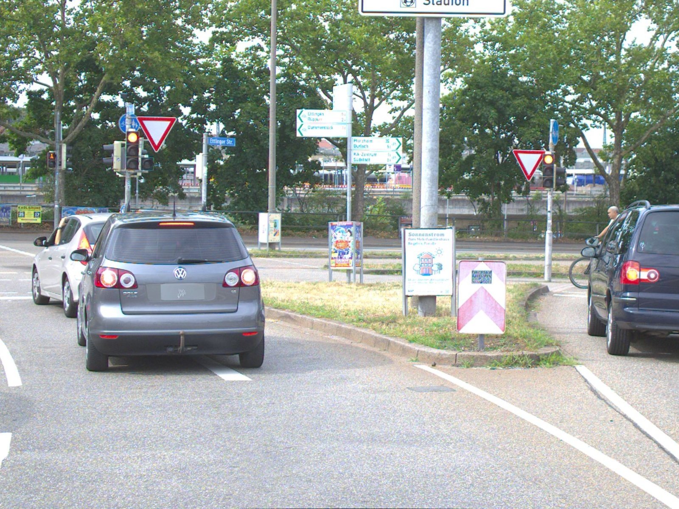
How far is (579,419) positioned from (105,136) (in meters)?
43.3

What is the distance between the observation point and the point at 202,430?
10.7 metres

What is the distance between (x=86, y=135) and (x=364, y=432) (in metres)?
43.4

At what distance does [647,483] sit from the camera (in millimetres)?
8697

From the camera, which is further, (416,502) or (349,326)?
(349,326)

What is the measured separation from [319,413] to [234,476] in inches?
112

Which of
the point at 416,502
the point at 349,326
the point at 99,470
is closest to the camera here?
the point at 416,502

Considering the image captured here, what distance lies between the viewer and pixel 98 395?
12.8 meters

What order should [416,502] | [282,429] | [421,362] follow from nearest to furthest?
[416,502], [282,429], [421,362]

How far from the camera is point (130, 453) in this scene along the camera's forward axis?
971 centimetres

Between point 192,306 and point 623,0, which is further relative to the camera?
point 623,0

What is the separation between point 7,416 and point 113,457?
2.07 metres

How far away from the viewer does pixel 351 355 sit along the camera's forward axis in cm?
1610

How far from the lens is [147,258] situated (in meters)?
15.1

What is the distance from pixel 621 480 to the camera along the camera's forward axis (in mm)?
8823

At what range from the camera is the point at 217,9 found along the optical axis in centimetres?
5233

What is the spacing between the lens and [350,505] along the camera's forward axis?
798 centimetres

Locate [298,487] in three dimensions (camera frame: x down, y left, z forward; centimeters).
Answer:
(135, 24, 847)

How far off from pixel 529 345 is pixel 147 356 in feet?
13.7

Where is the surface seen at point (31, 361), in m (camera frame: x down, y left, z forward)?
(1.11, 3.23, 15.25)

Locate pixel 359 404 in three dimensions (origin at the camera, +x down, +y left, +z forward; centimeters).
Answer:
(124, -16, 1212)

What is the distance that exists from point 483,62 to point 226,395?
4562 centimetres
